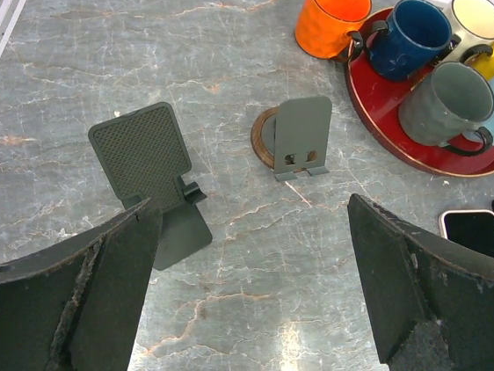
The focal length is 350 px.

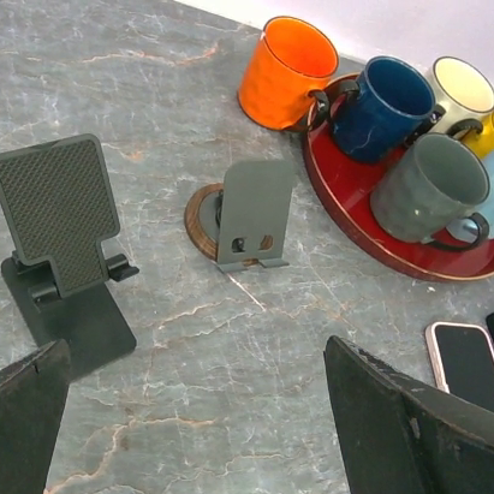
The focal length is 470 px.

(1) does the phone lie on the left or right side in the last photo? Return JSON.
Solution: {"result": "right"}
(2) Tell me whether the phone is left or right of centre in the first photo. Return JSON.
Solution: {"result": "right"}
